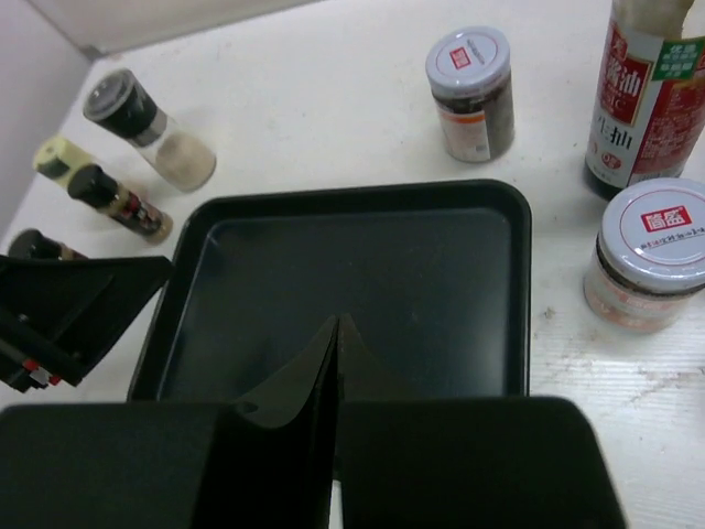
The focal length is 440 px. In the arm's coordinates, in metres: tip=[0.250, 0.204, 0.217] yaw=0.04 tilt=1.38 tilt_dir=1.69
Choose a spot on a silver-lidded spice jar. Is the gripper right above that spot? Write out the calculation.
Silver-lidded spice jar: pixel (468, 71)
Going straight down, the gripper lands at: (452, 415)
Error right in the image ~ 0.058 m
Error up in the image ~ 0.219 m
Image right, in the arm's axes = (cos(yaw), sin(yaw)) = (cos(0.04), sin(0.04)) = (0.999, 0.040)
Image up, in the arm's axes = (-sin(yaw), cos(yaw)) = (-0.040, 0.999)
Move = error right * image right + error up * image up = 0.058 * (0.999, 0.040) + 0.219 * (-0.040, 0.999) = (0.049, 0.221) m
New position = tip + move = (0.250, 0.204) + (0.049, 0.221) = (0.299, 0.425) m
Distance to move = sqrt(0.049**2 + 0.221**2) = 0.226 m
Lined up (within 0.02 m)? 0.226 >= 0.02, so no
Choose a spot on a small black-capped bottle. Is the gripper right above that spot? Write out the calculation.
Small black-capped bottle: pixel (91, 186)
Going straight down, the gripper lands at: (452, 415)
Error right in the image ~ -0.296 m
Error up in the image ~ 0.212 m
Image right, in the arm's axes = (cos(yaw), sin(yaw)) = (cos(0.04), sin(0.04)) = (0.999, 0.040)
Image up, in the arm's axes = (-sin(yaw), cos(yaw)) = (-0.040, 0.999)
Move = error right * image right + error up * image up = -0.296 * (0.999, 0.040) + 0.212 * (-0.040, 0.999) = (-0.304, 0.200) m
New position = tip + move = (0.250, 0.204) + (-0.304, 0.200) = (-0.054, 0.404) m
Distance to move = sqrt((-0.304)**2 + 0.200**2) = 0.364 m
Lined up (within 0.02 m)? 0.364 >= 0.02, so no
